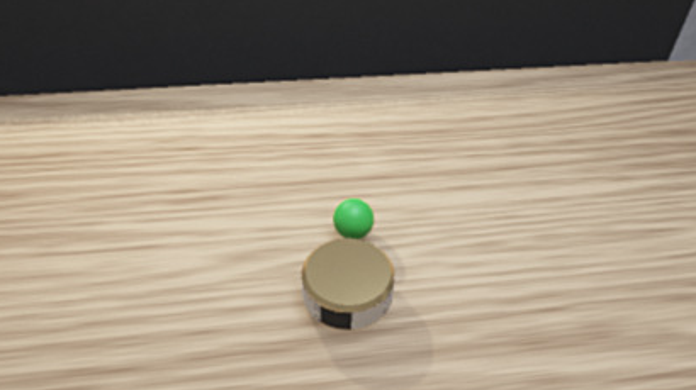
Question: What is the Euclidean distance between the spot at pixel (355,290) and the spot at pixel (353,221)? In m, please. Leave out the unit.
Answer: 0.09

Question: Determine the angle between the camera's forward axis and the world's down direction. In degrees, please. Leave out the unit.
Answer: 48

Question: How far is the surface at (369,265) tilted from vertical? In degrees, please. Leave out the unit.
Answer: 90

